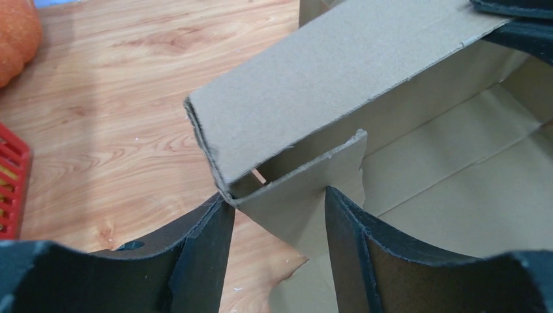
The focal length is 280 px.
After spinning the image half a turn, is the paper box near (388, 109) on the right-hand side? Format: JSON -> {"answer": "no"}
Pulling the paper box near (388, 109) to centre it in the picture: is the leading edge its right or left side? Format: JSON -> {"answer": "left"}
